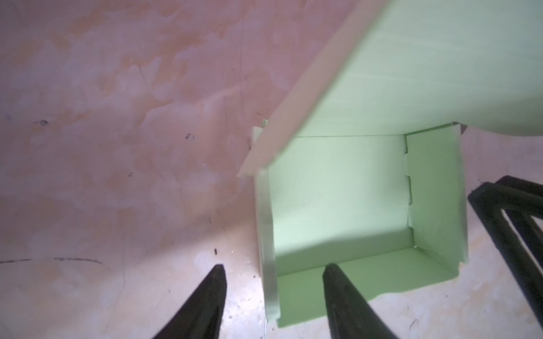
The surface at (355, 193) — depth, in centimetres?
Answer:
~16.8 centimetres.
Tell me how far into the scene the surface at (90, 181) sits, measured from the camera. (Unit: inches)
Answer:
~4.6 inches.
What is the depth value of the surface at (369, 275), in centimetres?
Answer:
~14.6 centimetres.
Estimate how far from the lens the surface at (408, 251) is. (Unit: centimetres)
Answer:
~17.8 centimetres.
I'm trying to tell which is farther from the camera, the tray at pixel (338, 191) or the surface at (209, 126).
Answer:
The tray at pixel (338, 191).
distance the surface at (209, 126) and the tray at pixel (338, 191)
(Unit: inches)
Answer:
~4.5 inches.
